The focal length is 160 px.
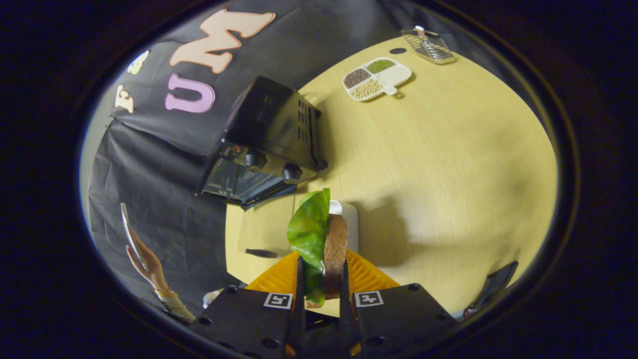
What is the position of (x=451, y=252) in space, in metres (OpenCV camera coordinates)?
(0.170, 0.101, 0.147)

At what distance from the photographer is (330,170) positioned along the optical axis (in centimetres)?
32.7

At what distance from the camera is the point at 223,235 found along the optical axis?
99.9 cm

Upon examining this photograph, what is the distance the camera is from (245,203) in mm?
475

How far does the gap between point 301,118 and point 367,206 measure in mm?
245

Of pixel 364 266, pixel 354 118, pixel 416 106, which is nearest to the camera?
pixel 364 266

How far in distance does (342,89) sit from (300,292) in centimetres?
47.8

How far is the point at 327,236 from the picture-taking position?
115 millimetres

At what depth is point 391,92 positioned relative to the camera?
24.7cm

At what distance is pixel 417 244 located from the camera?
0.185 m

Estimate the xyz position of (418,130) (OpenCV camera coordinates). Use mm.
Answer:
(156, -104, 218)

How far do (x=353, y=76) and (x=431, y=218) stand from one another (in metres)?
0.421

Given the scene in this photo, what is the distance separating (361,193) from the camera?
10.60 inches

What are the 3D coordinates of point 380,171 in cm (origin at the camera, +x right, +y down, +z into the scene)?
(9.3, -2.7, 25.4)

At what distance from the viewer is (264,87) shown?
27.0cm

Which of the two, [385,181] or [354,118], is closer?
[385,181]

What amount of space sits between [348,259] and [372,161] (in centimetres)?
20.2

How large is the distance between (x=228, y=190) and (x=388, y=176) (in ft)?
1.473

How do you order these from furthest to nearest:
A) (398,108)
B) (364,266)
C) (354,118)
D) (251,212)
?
(251,212), (354,118), (398,108), (364,266)

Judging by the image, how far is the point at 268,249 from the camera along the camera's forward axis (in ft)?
1.332

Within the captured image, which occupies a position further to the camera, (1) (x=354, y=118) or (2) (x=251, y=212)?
(2) (x=251, y=212)

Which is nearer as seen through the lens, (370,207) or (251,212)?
(370,207)

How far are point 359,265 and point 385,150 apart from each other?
0.218m
